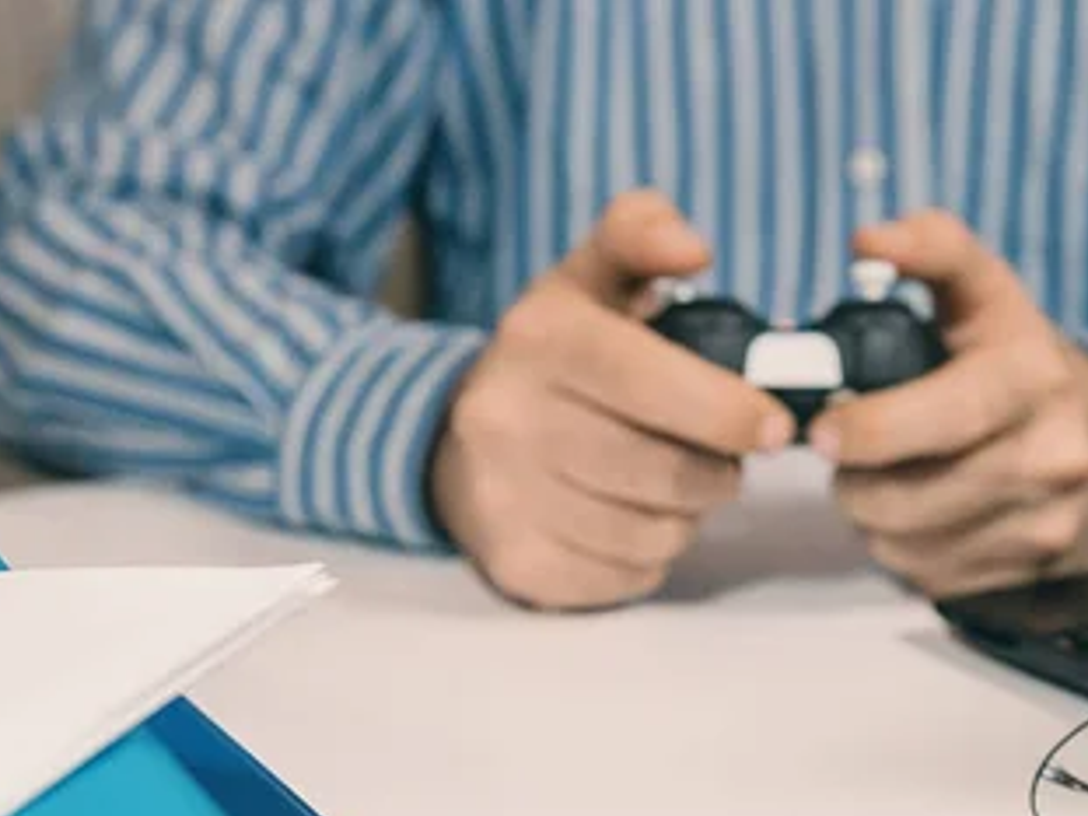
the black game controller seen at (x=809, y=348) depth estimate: 104.9cm.
